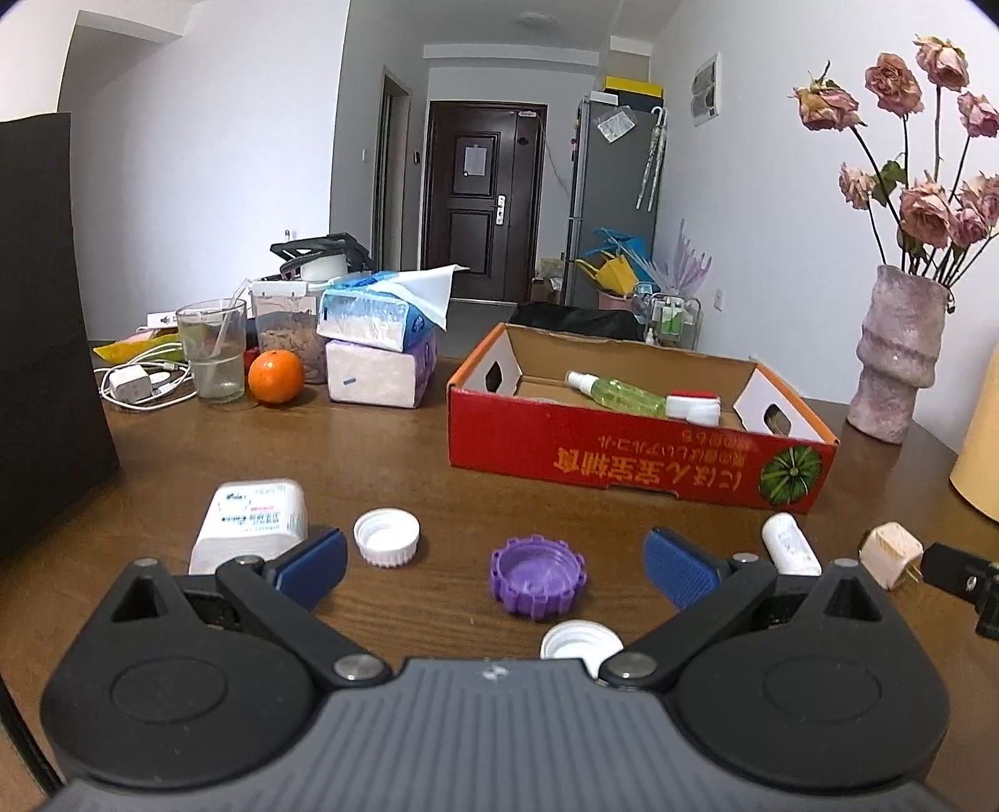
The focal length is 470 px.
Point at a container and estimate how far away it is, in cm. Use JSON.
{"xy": [286, 308], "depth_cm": 49.1}
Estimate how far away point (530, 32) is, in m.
3.094
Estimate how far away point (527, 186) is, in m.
4.278
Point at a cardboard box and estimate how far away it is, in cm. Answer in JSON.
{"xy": [515, 418], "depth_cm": 35.4}
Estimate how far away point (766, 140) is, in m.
1.253
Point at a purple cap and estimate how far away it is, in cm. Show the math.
Pixel: (536, 576)
Endpoints: (491, 568), (582, 587)
Size in the image = √((582 − 491)² + (587 − 568)²) = 93 px
Physical size ≈ 5.1 cm
Distance from the camera = focal length × physical size ÷ size in the image = 470 × 5.1 ÷ 93 = 25.8 cm
